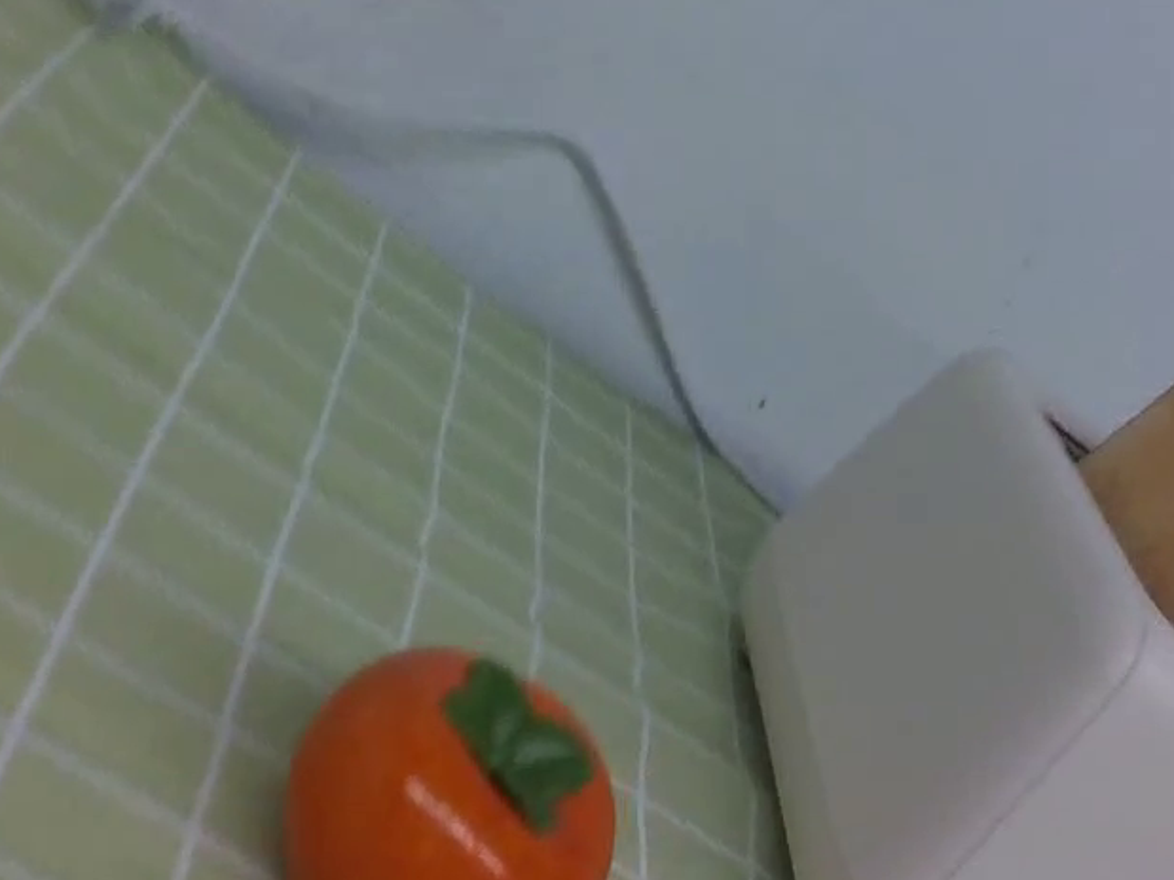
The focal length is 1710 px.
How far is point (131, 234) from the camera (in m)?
0.606
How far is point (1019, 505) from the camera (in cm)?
59.3
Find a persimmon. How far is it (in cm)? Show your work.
Pixel: (450, 799)
Endpoints: (287, 798), (611, 798)
Span in the image = 611 − 287 = 324 px
Actual span ≈ 8.2 cm
Depth = focal length × actual span ÷ span in the image = 1710 × 8.2 ÷ 324 = 43.3 cm
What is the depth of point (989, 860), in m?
0.524
